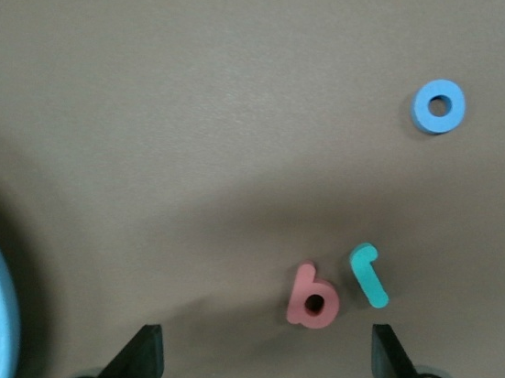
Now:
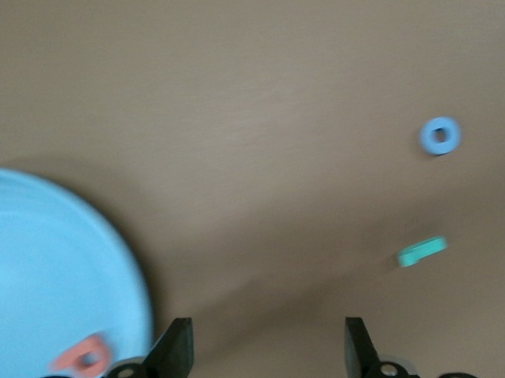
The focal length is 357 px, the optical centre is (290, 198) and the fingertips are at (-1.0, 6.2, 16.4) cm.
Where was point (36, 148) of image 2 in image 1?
out of view
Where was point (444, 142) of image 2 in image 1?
[444, 116]
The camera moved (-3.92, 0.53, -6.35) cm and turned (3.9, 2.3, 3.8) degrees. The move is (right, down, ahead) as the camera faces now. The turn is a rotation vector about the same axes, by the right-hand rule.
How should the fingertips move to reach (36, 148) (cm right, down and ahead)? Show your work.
Same point in image 1: out of view, so can't triangulate
Depth by eye ≈ 23.0 cm
Right of the camera ≈ -16.6 cm
Down from the camera ≈ -3.2 cm
Offset = (right, down, depth) - fingertips = (-16.6, -3.2, 23.0) - (-1.0, 6.2, 16.4) = (-15.6, -9.4, 6.6) cm
Between the fingers? no
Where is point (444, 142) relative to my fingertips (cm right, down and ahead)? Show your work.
Same point in image 1: (444, 116)
Lens distortion: small
Corrected for the turn = (444, 116) rotated by (-3.9, -2.3, -3.8) degrees = (421, 133)
Parallax in x = 421 - 444 = -23 px
Pixels from centre = 421 - 290 = 131 px
Depth = (focal length * move right - pixels from centre * move ahead) / parallax = (357 * (-3.92) - 131 * (-6.35)) / (-23) = (-1399.44 - (-831.85)) / (-23) = -567.59 / (-23) = 24.7 cm
Right of the camera = (x - centre x) * depth / focal length = (444 - 290) * 24.7 / 357 = 10.7 cm
Down from the camera = (y - centre y) * depth / focal length = (142 - 198) * 24.7 / 357 = -3.9 cm
Offset = (right, down, depth) - fingertips = (10.7, -3.9, 24.7) - (-1.0, 6.2, 16.4) = (11.7, -10.1, 8.3) cm
Between the fingers? no
